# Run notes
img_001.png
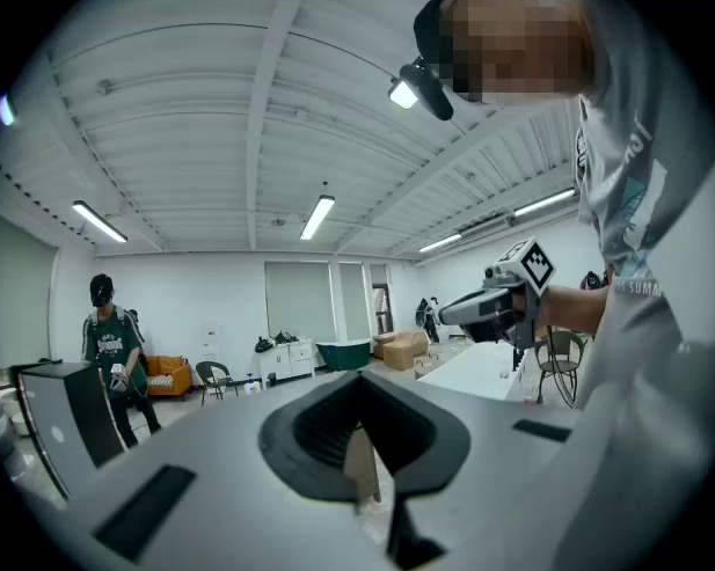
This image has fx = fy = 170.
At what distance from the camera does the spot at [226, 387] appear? From where the picture was taken, the spot at [226, 387] is about 2.53 metres away.
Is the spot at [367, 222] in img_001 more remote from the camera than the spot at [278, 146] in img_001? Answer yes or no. yes
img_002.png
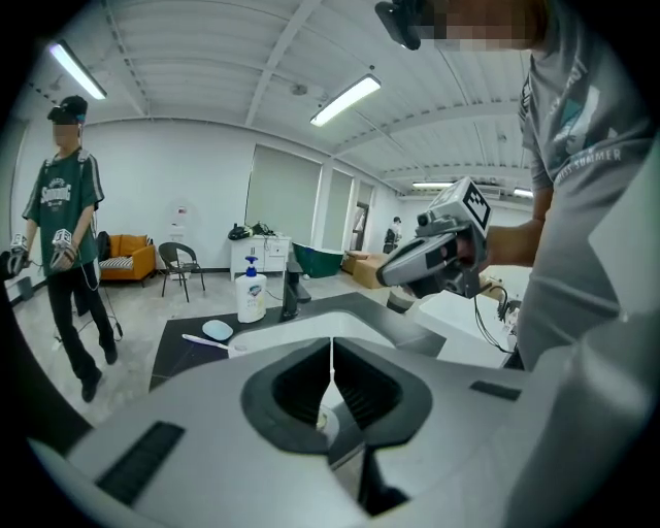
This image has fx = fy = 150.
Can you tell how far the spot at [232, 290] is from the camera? In this image, the depth of the spot at [232, 290] is roughly 2.04 metres.
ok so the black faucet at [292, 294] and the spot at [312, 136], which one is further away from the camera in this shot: When the black faucet at [292, 294] and the spot at [312, 136] are compared by camera distance, the farther is the spot at [312, 136].
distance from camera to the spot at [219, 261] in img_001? The distance between the lens and the spot at [219, 261] in img_001 is 2.94 metres.
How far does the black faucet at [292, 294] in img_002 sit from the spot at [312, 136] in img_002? A string stretched from the spot at [312, 136] in img_002 to the black faucet at [292, 294] in img_002 would measure 3.43 metres.
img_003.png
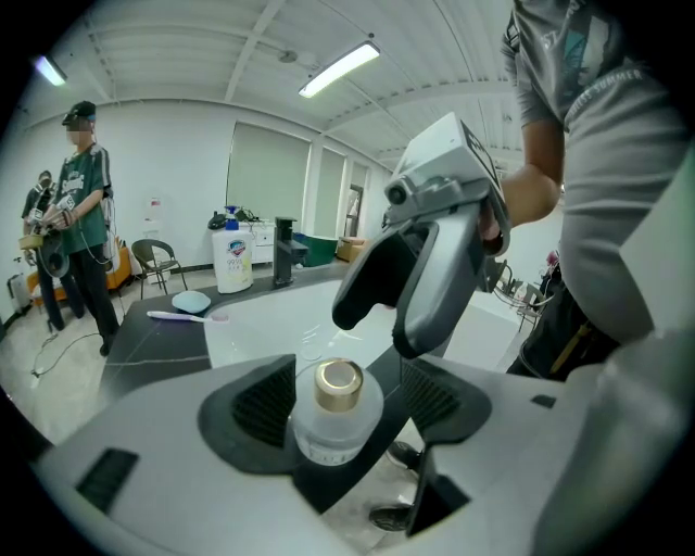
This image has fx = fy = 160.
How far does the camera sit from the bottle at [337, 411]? Seen from the camera, the bottle at [337, 411] lies at a depth of 0.08 metres.
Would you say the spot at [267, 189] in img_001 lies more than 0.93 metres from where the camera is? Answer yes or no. yes
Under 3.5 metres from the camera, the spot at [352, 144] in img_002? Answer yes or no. yes
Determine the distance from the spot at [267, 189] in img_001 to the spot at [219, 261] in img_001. The vector from the spot at [267, 189] in img_001 to the spot at [219, 261] in img_001 has a length of 2.04 metres.
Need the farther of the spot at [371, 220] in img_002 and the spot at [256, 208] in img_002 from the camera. Of the two, the spot at [371, 220] in img_002 and the spot at [256, 208] in img_002, the farther is the spot at [371, 220] in img_002.
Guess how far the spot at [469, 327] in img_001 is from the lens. The spot at [469, 327] in img_001 lies at roughly 0.24 metres from the camera.
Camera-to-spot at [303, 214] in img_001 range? The spot at [303, 214] in img_001 appears at a camera distance of 2.66 metres.
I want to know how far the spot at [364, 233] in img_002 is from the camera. The estimated depth of the spot at [364, 233] in img_002 from the camera is 4.66 metres.
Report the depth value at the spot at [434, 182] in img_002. Relative to the camera, the spot at [434, 182] in img_002 sits at a depth of 3.10 metres.
